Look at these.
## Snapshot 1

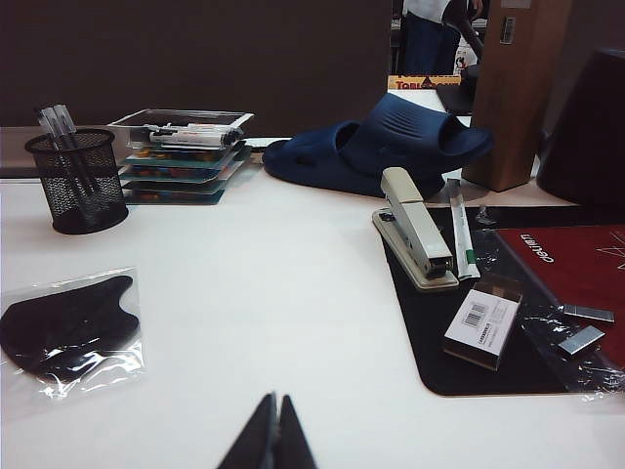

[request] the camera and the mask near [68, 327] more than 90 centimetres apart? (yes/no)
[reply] No
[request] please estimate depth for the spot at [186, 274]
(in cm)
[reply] 43.0
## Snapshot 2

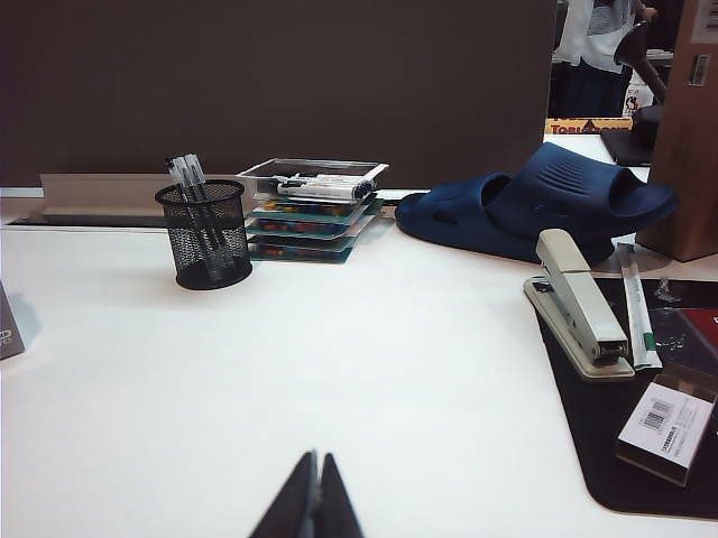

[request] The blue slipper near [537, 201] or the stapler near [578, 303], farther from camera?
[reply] blue slipper
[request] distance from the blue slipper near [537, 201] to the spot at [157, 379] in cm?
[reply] 41.0
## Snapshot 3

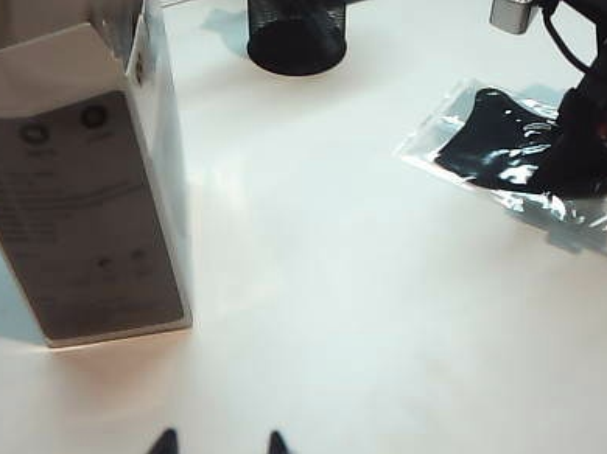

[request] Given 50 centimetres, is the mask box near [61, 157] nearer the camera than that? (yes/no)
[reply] Yes
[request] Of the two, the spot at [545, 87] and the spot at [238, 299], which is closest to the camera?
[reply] spot at [238, 299]
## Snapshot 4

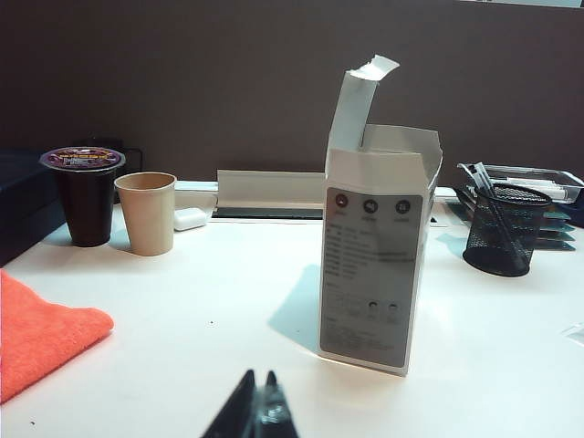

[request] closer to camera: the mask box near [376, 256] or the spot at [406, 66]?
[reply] mask box near [376, 256]
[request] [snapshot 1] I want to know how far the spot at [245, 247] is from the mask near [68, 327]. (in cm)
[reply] 18.0
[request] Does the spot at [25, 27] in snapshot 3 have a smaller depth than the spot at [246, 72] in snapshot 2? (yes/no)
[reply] Yes
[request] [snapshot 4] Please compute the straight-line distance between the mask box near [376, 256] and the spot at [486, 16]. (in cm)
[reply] 57.2
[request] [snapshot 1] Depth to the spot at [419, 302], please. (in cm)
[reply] 38.3
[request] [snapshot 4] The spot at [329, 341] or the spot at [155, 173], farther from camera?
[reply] spot at [155, 173]
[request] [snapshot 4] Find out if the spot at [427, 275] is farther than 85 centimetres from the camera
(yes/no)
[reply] No
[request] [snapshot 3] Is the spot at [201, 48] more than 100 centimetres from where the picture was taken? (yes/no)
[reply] No
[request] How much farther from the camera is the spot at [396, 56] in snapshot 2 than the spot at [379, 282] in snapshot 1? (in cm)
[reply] 28.1
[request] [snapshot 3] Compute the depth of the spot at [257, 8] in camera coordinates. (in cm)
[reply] 55.3
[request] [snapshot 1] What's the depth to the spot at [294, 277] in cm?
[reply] 42.3
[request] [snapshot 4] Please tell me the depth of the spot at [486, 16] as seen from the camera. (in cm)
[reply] 68.4
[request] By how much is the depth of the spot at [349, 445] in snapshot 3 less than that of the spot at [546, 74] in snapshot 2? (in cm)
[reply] 32.5
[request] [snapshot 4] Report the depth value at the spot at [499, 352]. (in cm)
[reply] 39.3
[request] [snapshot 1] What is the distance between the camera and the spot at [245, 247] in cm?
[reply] 47.6
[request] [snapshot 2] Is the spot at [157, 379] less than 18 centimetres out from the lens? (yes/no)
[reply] No
